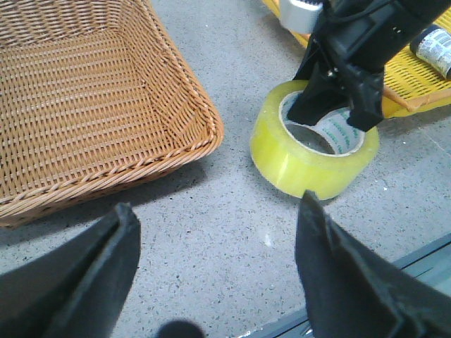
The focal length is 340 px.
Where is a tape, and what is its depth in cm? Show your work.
Location: (299, 163)
Edges: (260, 113), (354, 177)
Span in the image = sqrt((354 - 260)^2 + (177 - 113)^2) = 114 px
Real span ≈ 10.0 cm
Distance from the camera = focal length * real span / span in the image = 340 * 10.0 / 114 = 29.8 cm
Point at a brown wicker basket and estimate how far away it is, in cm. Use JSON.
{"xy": [106, 108], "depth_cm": 39.9}
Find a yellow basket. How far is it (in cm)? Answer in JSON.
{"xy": [416, 88], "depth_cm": 47.7}
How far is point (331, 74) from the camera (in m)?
0.29
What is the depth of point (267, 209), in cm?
34.0
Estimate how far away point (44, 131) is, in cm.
36.9
